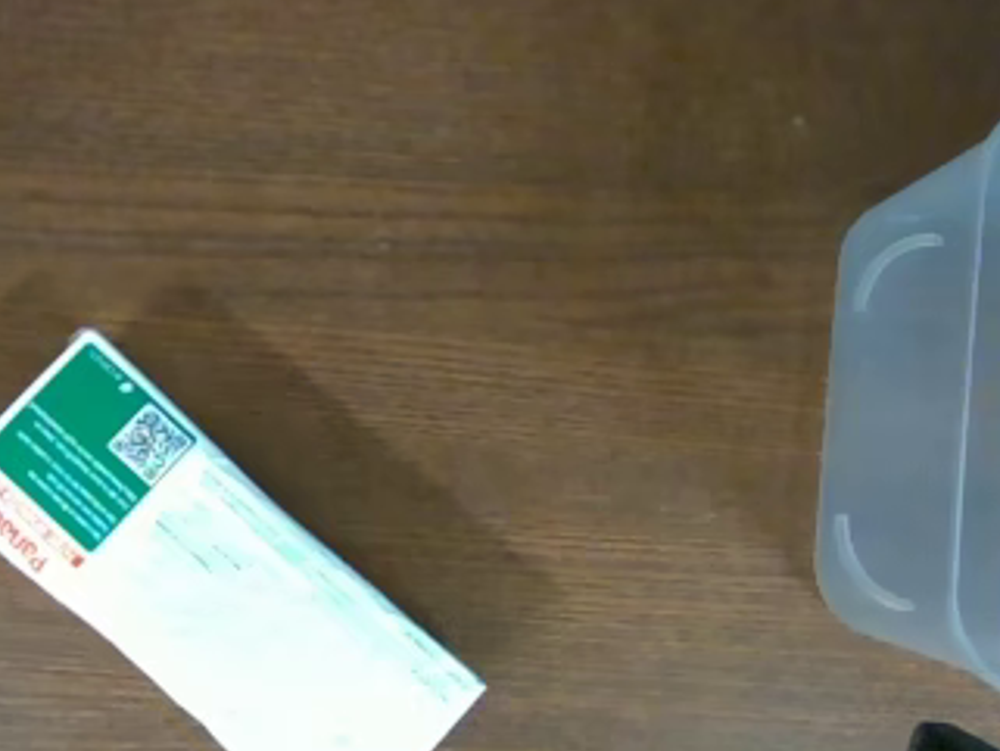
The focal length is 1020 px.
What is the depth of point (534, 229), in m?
0.264
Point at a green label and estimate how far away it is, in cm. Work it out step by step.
Location: (88, 444)
Edges: (37, 501), (143, 387)
Size in pixels = √((143 - 37)² + (501 - 387)²) = 156 px
True size ≈ 3.4 cm
Distance from the camera = focal length · true size / size in pixels = 1020 · 3.4 / 156 = 22.2 cm
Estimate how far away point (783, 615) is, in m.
0.263
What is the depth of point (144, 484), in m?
0.222
